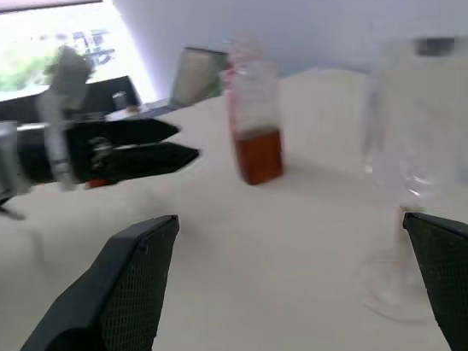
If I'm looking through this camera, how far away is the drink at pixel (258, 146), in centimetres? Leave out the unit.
38.3
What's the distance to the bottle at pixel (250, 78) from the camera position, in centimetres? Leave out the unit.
34.7
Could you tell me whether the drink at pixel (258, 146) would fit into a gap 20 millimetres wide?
No
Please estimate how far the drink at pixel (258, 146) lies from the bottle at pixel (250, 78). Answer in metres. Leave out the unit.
0.075
